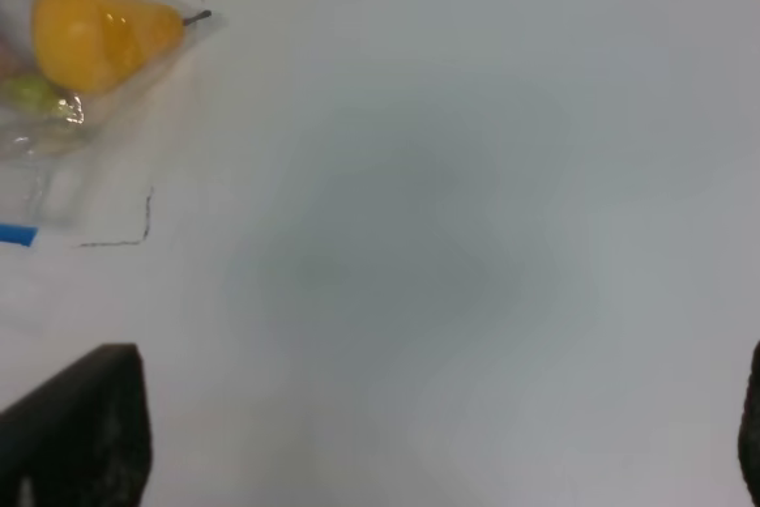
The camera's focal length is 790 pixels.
1. If the hand keeps moving straight where it points, how far until the fingertips are level with the pear at pixel 93,32? Tell me briefly.
Looks like 39 centimeters.
2. Which way is the pear at pixel 93,32, left or right of the gripper jaws? Answer in a sentence.
The answer is left.
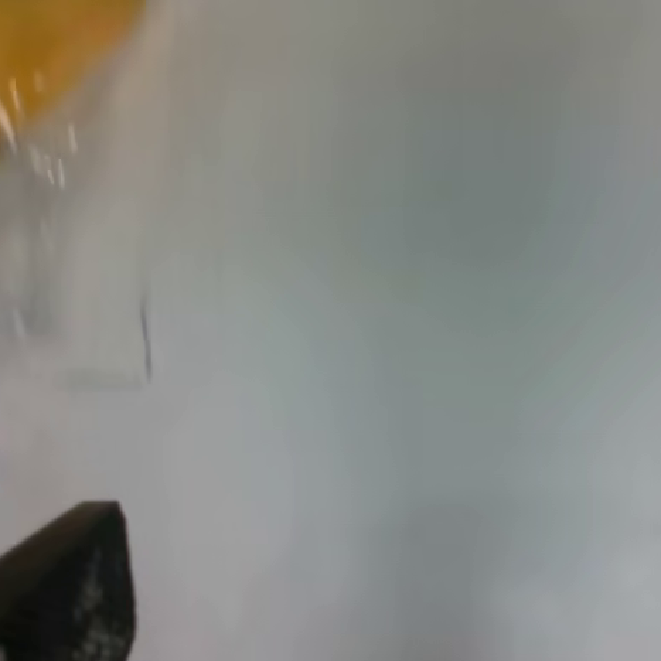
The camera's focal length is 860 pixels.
3. If the hand keeps moving straight where it points, how far until the fingertips are level with the yellow fruit at pixel 34,58? Tell me briefly.
Looks like 23 centimeters.
4. Which way is the yellow fruit at pixel 34,58, left or right of the gripper jaws? Answer in a sentence.
The answer is left.
